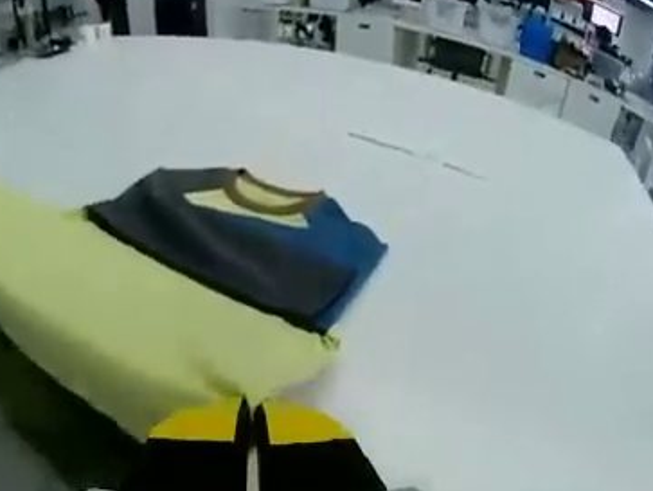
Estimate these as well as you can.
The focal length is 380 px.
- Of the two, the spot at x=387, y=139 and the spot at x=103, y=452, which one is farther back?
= spot at x=387, y=139
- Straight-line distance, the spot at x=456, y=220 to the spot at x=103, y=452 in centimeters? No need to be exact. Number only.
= 47
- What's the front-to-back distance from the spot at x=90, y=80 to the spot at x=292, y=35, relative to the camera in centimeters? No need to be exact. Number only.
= 224
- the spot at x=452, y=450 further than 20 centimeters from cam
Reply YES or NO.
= YES.
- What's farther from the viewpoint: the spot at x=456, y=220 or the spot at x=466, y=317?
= spot at x=456, y=220
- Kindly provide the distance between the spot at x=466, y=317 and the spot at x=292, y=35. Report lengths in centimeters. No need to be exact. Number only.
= 341
